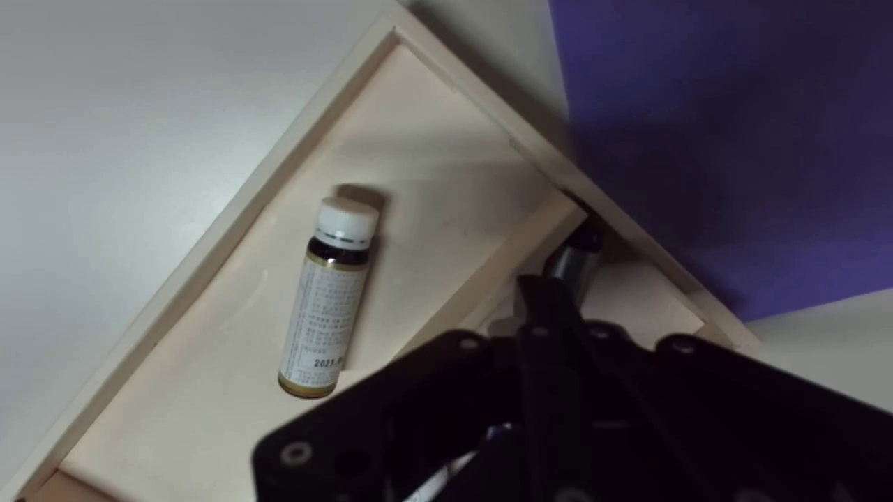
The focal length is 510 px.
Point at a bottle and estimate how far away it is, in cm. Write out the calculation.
Location: (336, 262)
Opposite edges: (304, 397), (351, 200)
Span in the image = √((351 - 304)² + (397 - 200)²) = 203 px
Physical span ≈ 7.9 cm
Depth = focal length × physical span / span in the image = 510 × 7.9 / 203 = 19.8 cm
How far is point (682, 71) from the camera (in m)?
0.189
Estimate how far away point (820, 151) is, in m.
0.199
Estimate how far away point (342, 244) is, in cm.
18.4
